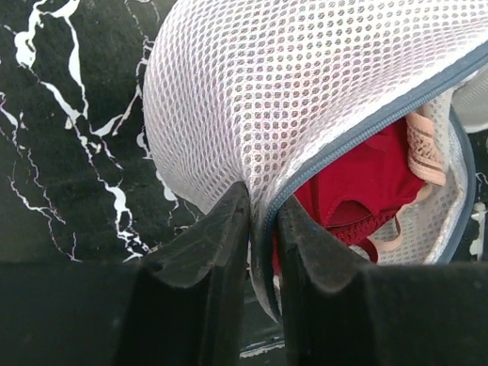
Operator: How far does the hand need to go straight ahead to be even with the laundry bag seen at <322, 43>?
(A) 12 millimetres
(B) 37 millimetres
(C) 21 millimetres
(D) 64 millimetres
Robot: B
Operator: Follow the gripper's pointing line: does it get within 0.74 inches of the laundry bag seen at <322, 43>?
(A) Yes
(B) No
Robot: B
